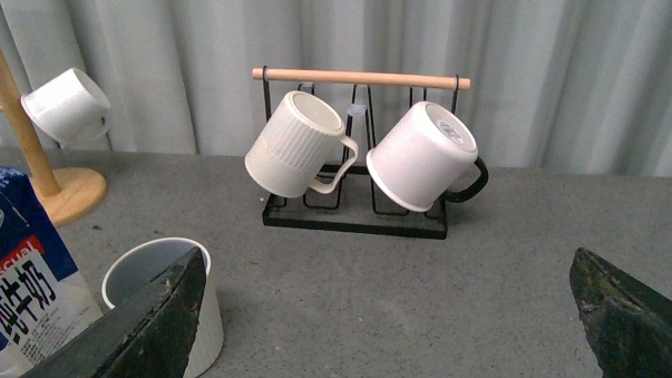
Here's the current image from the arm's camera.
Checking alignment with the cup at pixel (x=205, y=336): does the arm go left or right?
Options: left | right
left
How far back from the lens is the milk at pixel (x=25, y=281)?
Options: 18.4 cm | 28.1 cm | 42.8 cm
28.1 cm
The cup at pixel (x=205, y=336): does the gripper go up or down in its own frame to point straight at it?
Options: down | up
down
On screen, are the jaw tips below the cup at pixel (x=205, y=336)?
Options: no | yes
no
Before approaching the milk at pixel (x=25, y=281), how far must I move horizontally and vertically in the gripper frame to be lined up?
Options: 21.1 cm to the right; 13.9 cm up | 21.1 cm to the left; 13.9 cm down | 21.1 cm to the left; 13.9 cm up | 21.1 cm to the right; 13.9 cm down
21.1 cm to the left; 13.9 cm down
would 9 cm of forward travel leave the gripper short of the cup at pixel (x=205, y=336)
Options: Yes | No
Yes
